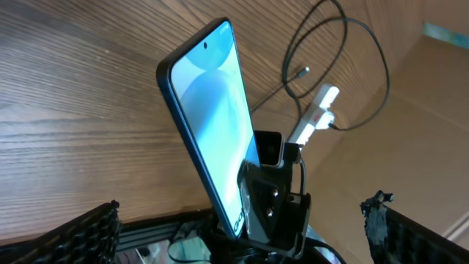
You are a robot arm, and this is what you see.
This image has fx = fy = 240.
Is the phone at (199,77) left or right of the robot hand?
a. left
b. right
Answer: a
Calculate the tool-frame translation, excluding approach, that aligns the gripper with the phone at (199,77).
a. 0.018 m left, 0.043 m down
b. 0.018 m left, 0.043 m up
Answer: b
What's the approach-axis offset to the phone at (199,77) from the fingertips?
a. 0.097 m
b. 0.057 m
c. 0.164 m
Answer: b
